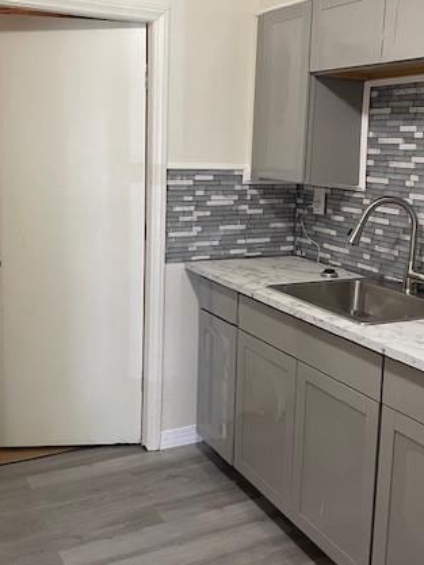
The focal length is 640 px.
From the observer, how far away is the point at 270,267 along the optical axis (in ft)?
9.64

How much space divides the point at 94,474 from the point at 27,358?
23.8 inches

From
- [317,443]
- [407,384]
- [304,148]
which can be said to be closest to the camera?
[407,384]

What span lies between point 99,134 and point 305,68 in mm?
948

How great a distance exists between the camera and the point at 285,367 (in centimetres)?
238

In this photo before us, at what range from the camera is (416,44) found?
2.00m

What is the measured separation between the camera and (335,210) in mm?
2963

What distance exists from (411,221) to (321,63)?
2.33 ft

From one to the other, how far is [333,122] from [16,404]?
190 cm

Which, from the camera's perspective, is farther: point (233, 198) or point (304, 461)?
point (233, 198)

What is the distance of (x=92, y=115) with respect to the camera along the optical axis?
2.83m

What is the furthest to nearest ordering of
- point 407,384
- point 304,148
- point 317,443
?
point 304,148 → point 317,443 → point 407,384

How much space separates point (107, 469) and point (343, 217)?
1.57 metres

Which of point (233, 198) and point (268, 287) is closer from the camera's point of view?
point (268, 287)

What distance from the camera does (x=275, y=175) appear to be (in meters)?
2.84

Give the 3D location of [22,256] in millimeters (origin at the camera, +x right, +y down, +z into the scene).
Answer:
(-841, -117, 2879)

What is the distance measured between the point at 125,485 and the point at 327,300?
1.19 metres

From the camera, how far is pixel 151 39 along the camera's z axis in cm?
280

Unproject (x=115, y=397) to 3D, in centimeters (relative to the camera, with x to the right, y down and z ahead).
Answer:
(-46, 55, 313)

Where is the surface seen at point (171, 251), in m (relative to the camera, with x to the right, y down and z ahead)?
(-0.19, -0.15, 2.98)

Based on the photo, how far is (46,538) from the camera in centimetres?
247

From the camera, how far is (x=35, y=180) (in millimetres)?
2825

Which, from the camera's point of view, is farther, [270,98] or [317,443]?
[270,98]
